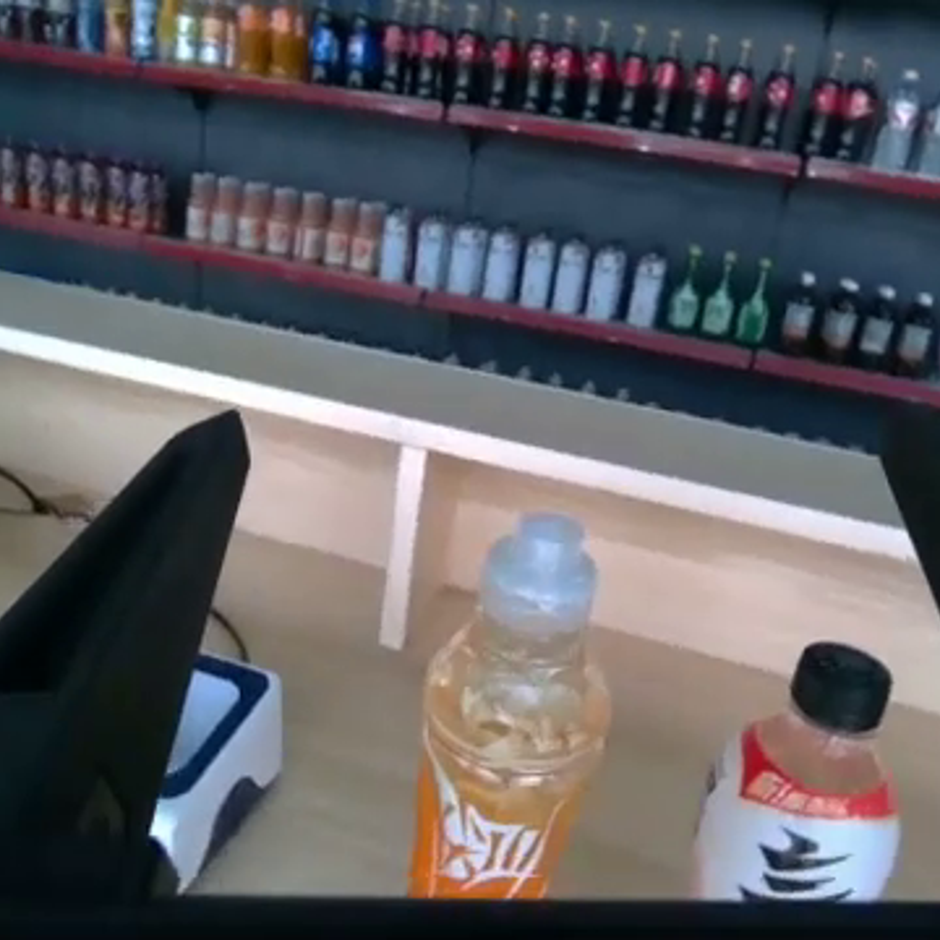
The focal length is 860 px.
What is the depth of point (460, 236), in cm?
207.0
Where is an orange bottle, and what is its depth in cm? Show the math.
Position in the image: (513, 732)
Edge pixels: (425, 701), (610, 715)
Apparent span = √((610 − 425)² + (715 − 701)²) = 186 px
Physical span ≈ 6.4 cm
Distance from the camera = focal length × physical span ÷ apparent span = 860 × 6.4 ÷ 186 = 29.6 cm
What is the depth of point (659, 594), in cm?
62.8
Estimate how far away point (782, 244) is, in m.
2.015
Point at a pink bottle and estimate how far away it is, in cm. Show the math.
Position in the image: (800, 810)
Edge pixels: (714, 771), (886, 771)
Apparent span = 886 − 714 = 172 px
Physical span ≈ 5.3 cm
Distance from the camera = focal length × physical span ÷ apparent span = 860 × 5.3 ÷ 172 = 26.5 cm
